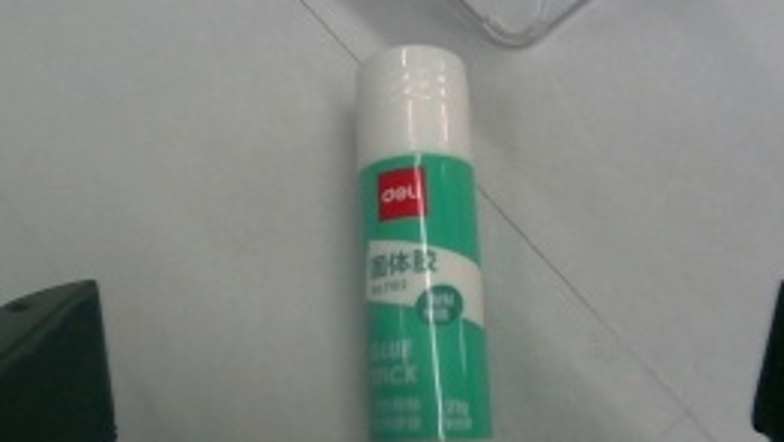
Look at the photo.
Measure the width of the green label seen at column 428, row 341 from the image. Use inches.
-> 0.9 in.
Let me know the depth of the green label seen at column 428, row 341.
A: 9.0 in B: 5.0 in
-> B: 5.0 in
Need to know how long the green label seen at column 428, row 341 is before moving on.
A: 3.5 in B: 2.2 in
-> B: 2.2 in
